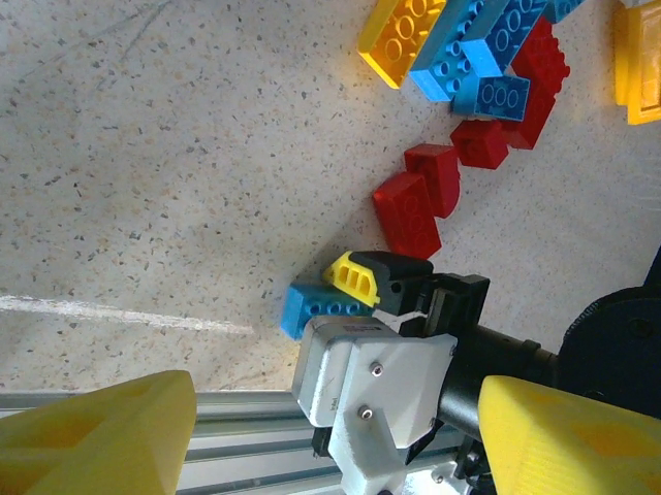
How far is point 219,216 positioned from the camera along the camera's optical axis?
22.6 cm

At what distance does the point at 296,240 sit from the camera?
26.0 centimetres

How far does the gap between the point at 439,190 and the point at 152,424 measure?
24.2 cm

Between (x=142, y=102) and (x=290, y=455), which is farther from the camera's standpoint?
(x=290, y=455)

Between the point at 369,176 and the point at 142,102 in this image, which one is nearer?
the point at 142,102

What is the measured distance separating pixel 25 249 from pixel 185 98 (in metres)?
0.102

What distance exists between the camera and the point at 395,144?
28.4cm

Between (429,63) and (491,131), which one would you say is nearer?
(429,63)

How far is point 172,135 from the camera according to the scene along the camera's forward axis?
0.660ft

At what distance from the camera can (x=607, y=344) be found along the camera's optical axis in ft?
0.442

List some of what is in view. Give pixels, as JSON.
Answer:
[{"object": "blue brick", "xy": [310, 309]}]

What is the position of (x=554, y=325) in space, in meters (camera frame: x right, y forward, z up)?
(0.292, 0.520, -0.102)

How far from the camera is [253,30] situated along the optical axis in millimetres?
209

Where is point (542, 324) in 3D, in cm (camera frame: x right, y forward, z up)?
(26.6, 50.0, -9.7)

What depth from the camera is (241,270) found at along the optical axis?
0.244 m

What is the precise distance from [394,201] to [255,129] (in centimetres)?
10.1

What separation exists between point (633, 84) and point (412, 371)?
0.418m

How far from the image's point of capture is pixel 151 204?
0.671 feet
